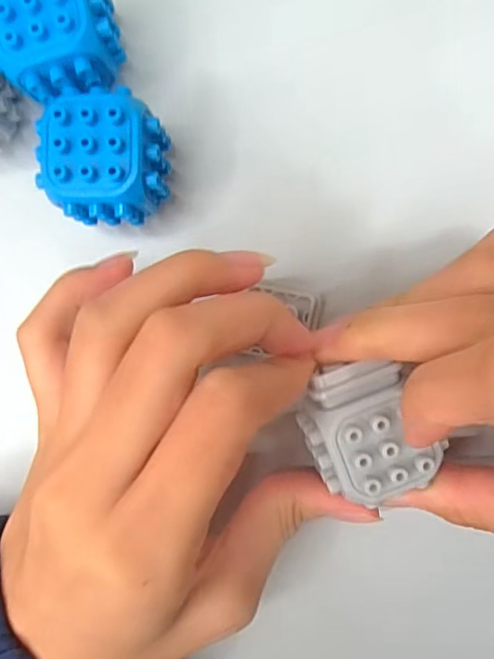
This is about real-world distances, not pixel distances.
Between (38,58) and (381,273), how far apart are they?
124 mm

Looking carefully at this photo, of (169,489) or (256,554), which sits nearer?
(169,489)

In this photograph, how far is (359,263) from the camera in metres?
0.18

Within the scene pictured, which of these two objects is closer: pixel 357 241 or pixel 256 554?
pixel 256 554

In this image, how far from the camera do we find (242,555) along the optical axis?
0.507 ft

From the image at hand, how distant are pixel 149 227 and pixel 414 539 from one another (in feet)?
0.46

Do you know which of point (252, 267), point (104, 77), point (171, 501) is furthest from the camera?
point (104, 77)

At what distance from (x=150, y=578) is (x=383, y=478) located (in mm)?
69

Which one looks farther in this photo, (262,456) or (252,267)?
(262,456)

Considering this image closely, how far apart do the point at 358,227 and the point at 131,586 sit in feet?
0.42

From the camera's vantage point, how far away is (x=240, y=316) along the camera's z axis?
0.432ft

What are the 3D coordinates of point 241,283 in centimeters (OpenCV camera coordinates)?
(-0.1, -1.2, 14.5)

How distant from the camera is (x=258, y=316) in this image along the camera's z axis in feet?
0.44

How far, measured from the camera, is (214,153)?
186 millimetres

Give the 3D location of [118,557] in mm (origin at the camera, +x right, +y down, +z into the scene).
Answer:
(-28, 50, 115)

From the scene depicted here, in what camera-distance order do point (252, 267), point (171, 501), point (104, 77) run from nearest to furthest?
1. point (171, 501)
2. point (252, 267)
3. point (104, 77)

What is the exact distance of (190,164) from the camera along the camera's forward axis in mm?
188

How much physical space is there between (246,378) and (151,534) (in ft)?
0.13

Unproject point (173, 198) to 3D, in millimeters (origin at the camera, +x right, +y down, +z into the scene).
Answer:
(-26, -46, 189)

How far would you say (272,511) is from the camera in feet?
0.53

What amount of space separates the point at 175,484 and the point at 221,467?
1.1 cm

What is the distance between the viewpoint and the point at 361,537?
0.18 metres

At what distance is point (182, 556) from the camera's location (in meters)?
0.12
